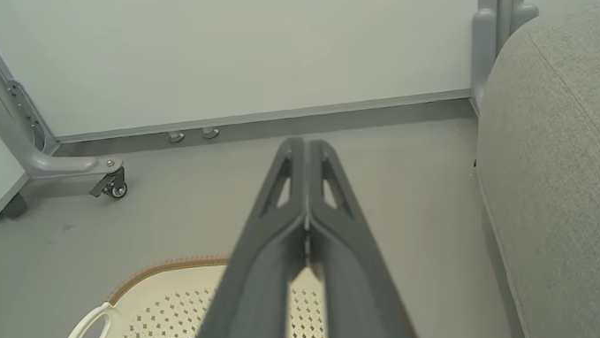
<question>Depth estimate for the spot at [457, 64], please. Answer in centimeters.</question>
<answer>Around 76.7 cm.</answer>
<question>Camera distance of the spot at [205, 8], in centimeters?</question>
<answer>Around 73.4 cm.</answer>
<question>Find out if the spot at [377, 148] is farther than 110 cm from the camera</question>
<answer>No.</answer>
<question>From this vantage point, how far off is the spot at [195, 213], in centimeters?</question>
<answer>Around 79.3 cm.</answer>
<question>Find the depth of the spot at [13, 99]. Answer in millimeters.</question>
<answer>Around 867 mm.</answer>
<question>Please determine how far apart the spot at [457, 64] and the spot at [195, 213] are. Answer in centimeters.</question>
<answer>Around 54.2 cm.</answer>
